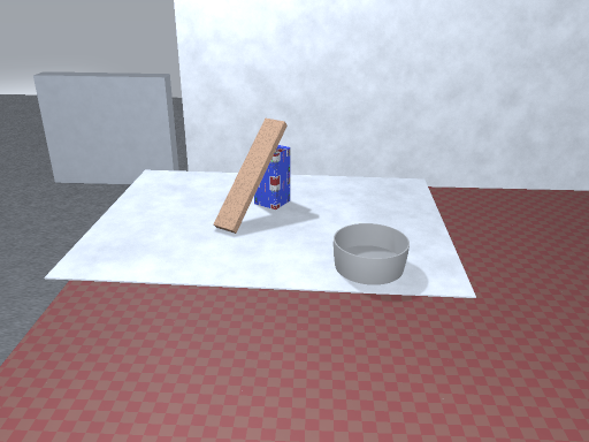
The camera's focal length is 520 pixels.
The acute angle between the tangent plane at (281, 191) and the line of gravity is 0°.
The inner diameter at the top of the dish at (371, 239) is 102 mm.
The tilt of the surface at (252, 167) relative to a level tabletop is 43°.
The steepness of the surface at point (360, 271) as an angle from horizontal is 84°.
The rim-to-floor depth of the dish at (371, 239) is 35 mm.
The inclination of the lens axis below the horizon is 26°.
